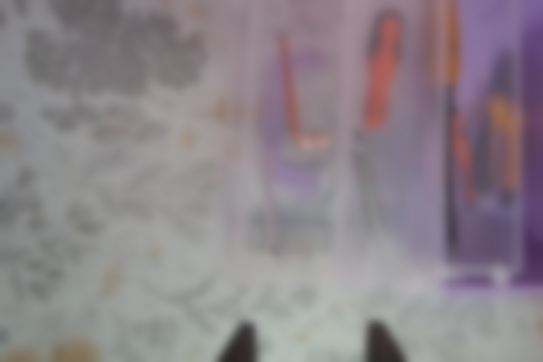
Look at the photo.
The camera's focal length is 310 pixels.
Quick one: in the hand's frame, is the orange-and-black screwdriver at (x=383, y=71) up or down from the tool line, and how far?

up by 39 mm

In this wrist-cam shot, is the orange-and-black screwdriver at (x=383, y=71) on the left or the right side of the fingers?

right

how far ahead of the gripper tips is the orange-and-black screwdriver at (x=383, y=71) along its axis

174 mm

